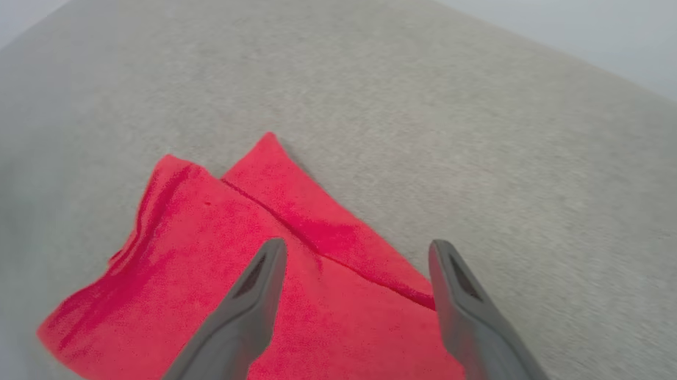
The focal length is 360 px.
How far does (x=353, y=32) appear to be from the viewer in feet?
1.203

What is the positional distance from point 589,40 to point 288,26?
1.278 ft

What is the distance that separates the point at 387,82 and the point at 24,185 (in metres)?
0.341

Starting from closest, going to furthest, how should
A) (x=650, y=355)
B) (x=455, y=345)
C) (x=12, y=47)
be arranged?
(x=455, y=345) → (x=650, y=355) → (x=12, y=47)

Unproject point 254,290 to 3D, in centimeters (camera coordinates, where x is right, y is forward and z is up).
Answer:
(-2.0, 8.4, -2.4)

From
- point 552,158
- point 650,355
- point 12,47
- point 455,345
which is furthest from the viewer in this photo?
point 12,47

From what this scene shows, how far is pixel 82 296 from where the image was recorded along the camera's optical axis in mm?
212

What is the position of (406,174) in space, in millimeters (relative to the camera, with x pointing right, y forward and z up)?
(50, 269, 12)

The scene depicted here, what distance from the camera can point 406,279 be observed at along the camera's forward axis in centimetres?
22.0

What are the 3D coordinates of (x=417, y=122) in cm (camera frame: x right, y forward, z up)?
(6.3, 29.3, 5.4)

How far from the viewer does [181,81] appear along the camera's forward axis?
0.356 metres

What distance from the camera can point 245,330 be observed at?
0.076 m

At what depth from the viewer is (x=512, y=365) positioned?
0.210ft

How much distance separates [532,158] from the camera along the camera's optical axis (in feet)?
0.867

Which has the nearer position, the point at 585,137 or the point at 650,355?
the point at 650,355

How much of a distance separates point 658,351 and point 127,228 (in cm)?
36.7

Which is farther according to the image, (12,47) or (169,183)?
(12,47)

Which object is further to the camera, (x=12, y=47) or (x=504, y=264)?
(x=12, y=47)

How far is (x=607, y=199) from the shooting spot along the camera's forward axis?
0.790 feet

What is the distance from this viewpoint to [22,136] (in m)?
0.365

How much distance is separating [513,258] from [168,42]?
0.389 meters

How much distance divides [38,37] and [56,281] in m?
0.362

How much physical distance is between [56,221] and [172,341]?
0.189m
